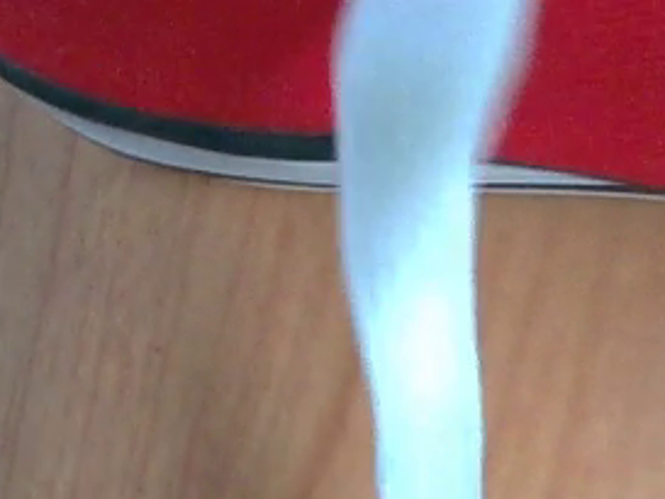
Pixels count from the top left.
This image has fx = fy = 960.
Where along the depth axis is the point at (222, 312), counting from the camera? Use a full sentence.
The point at (222, 312) lies at roughly 121 mm from the camera.
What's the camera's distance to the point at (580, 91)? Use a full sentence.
The point at (580, 91) is at a depth of 72 mm.
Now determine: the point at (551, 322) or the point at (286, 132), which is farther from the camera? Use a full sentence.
Out of the point at (551, 322) and the point at (286, 132), the one further from the camera is the point at (551, 322).
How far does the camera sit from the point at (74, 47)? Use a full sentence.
Seen from the camera, the point at (74, 47) lies at a depth of 89 mm.
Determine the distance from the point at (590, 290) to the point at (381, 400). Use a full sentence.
The distance from the point at (590, 290) to the point at (381, 400) is 29 mm.
